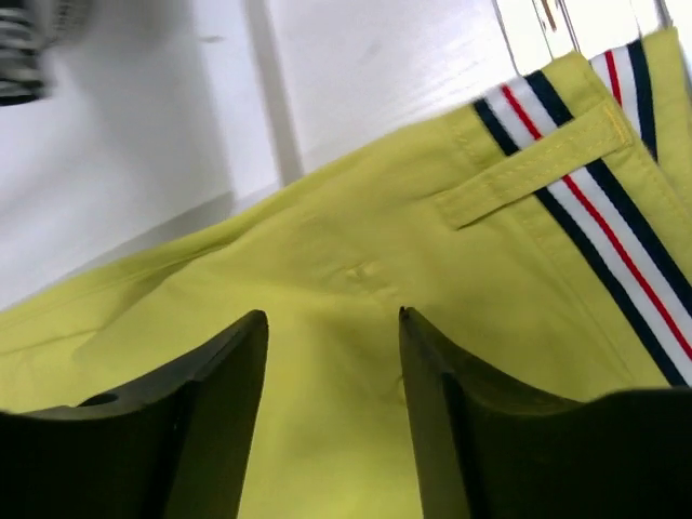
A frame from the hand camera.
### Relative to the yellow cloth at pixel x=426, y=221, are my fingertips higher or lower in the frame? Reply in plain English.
The fingertips are lower in the frame.

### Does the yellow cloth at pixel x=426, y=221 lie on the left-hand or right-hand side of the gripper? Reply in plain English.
Aligning the TCP with the yellow cloth at pixel x=426, y=221 requires a shift to the right.

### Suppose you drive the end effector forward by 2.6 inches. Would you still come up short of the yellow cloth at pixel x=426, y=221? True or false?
false

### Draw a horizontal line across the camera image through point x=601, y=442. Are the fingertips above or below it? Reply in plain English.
The fingertips appear above point x=601, y=442 in the camera image.

